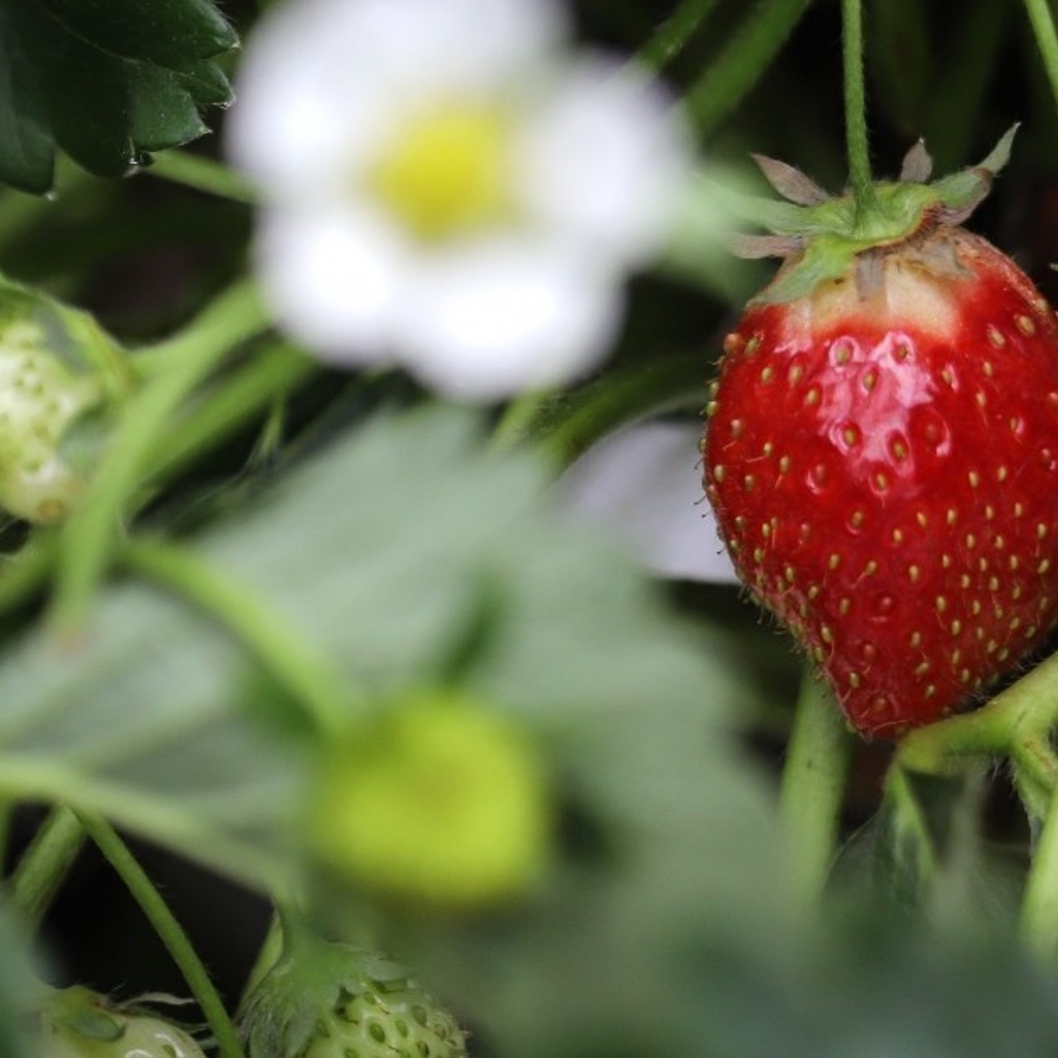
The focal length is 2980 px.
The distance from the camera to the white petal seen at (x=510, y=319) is 15 centimetres.
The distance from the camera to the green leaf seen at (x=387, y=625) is 16 centimetres.
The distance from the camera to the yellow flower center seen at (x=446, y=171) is 16 centimetres.
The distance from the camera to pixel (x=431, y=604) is 16 centimetres.
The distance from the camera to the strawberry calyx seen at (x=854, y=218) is 25 centimetres.
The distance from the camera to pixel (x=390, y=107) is 16 centimetres.
